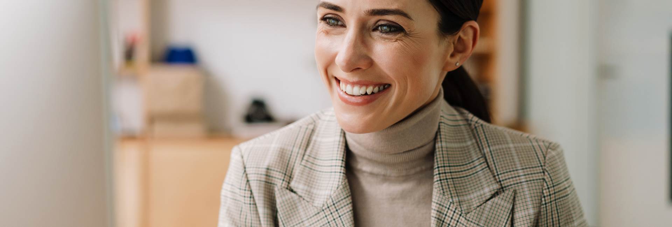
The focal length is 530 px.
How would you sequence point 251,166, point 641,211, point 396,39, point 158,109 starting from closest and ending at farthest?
point 396,39
point 251,166
point 641,211
point 158,109

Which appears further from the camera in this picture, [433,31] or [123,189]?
[123,189]

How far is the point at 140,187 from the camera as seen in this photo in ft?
10.2

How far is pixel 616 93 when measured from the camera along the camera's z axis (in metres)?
2.58

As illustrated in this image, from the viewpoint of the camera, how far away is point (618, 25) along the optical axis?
2.55m

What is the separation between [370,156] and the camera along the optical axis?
42.2 inches

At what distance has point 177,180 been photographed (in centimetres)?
306

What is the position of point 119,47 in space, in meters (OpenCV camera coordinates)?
(-1.32, -0.40, 3.23)

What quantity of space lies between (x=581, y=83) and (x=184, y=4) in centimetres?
243

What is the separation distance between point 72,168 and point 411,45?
1.83 ft

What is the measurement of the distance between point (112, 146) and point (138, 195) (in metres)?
2.51

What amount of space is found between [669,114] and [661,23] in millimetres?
398

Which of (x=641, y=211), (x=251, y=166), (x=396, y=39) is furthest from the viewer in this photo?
(x=641, y=211)

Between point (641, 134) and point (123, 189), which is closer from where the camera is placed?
point (641, 134)

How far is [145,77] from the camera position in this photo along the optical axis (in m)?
3.13

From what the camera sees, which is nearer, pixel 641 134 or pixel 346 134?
pixel 346 134

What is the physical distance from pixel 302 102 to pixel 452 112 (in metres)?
2.51

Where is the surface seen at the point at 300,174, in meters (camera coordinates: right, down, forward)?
(-0.07, 0.12, 1.08)

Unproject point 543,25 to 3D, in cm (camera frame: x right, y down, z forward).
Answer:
(127, -54, 323)

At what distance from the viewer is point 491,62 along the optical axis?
11.5ft

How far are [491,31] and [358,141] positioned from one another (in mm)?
2674

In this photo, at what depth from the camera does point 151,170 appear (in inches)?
121

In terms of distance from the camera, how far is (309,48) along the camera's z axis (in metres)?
3.59
